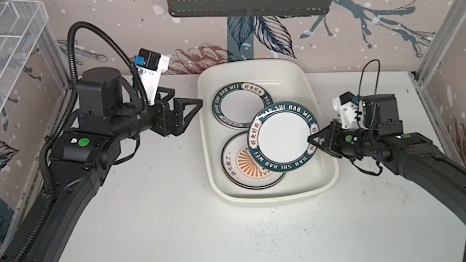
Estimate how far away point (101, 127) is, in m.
0.575
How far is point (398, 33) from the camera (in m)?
1.153
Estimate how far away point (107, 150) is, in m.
0.543
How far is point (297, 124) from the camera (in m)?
0.934
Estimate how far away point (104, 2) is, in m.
1.072
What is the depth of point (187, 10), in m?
0.926
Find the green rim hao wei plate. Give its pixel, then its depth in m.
(235, 103), 1.159 m
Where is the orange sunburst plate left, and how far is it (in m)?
(240, 167), 0.997 m
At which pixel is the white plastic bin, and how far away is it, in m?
(258, 118), 0.959 m
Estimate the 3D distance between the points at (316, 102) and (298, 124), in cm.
14.9
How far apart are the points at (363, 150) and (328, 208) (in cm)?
24.4
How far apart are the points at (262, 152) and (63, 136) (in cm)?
51.1
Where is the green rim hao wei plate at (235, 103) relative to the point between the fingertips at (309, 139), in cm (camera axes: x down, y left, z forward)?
-9.1, 17.1, 25.8
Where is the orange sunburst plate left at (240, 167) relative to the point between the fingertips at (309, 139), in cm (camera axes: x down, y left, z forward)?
8.2, 16.1, 9.6
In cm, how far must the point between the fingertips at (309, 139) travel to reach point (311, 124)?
3.9
